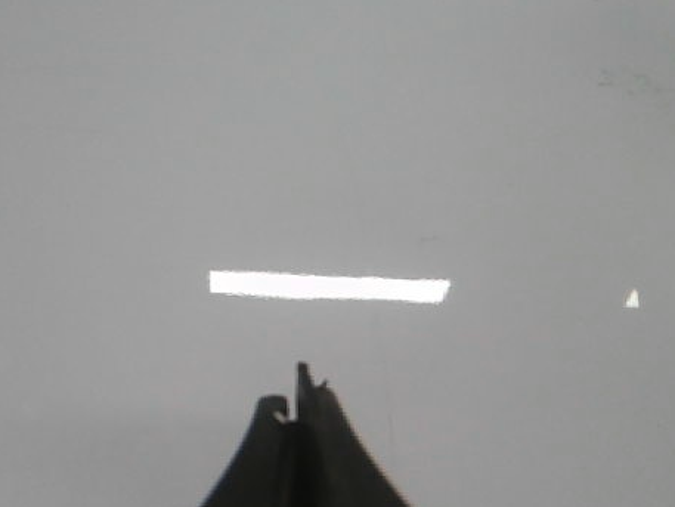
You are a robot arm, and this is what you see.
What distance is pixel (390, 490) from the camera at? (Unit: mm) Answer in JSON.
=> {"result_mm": 83}
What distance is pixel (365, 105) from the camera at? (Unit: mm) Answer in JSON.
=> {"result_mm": 389}
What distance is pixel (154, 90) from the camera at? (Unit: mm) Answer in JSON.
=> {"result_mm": 381}
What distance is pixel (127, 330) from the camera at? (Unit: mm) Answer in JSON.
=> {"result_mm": 362}
